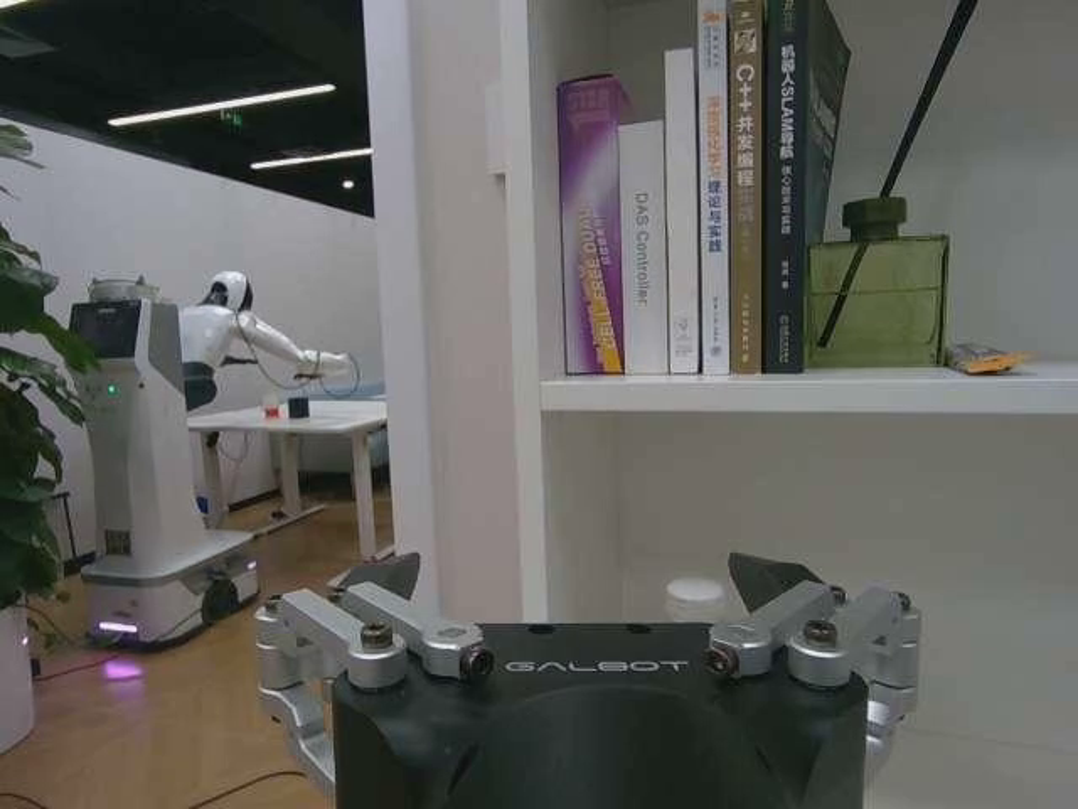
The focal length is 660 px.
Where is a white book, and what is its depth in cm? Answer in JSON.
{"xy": [642, 155], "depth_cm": 44.4}
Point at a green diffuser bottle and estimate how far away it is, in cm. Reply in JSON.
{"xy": [878, 285], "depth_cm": 45.7}
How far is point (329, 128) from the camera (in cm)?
642.7
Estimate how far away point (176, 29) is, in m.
5.69
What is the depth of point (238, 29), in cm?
569.4
